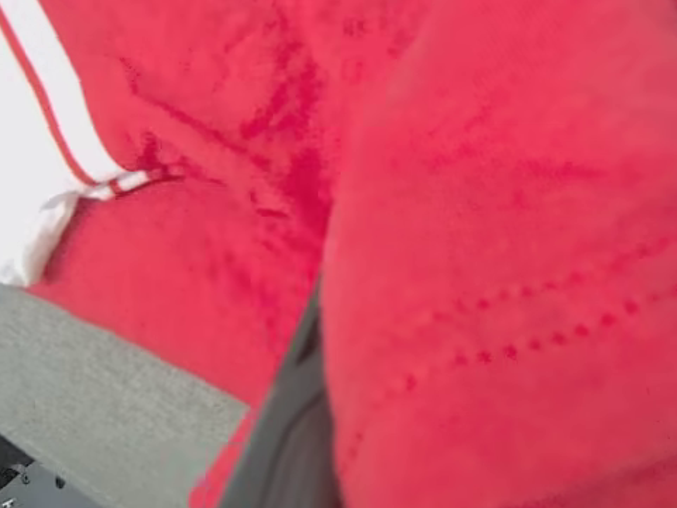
* **depth difference (pixel (31, 415) farther than the jersey near (190, 75)) (millimetres):** 45
* **pixel (23, 207) distance from lens (millimetres):** 215
